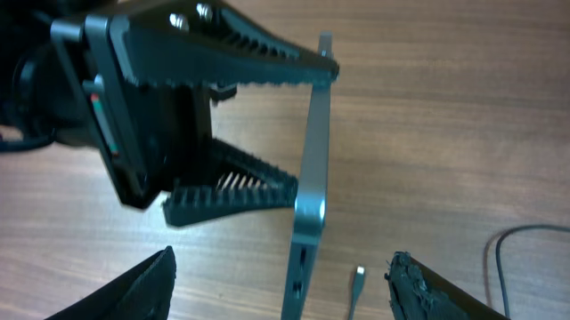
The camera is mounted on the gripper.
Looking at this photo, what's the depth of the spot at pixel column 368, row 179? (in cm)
about 39.1cm
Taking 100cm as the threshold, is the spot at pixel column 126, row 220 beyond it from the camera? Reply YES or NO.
NO
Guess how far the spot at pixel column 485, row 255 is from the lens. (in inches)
about 13.7in
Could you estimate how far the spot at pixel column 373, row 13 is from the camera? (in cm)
about 45.8cm
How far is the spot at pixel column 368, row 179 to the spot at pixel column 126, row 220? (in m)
about 0.350m
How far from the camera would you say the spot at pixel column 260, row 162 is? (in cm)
about 18.5cm
